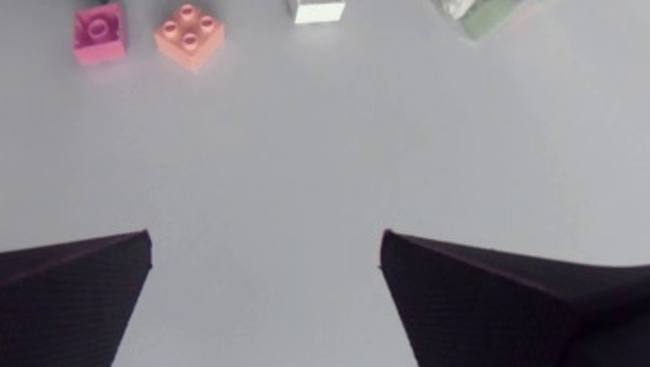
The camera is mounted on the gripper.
What depth does the camera see the point at 590,188 at in cm? Digits only. Answer: 28.3
What depth does the camera see the point at 224,32 at in cm? Digits only. Answer: 23.4
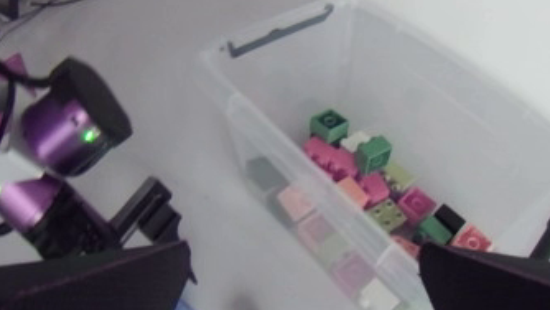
What depth does the camera see the point at 112,297 at in cm? Digits only. Answer: 7.2
What depth does the camera see the point at 473,131 at in cm? Digits only. Answer: 29.7
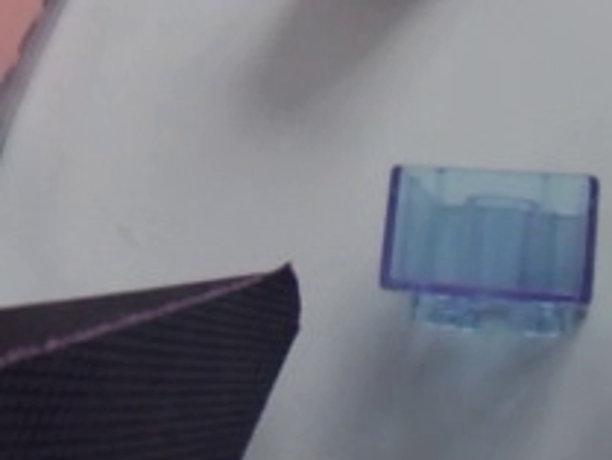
What depth does the camera see the point at 127,174 at in cm? Digits only. Answer: 16.0
What depth does the camera see the point at 115,89 at in cm? Digits only. Answer: 16.8
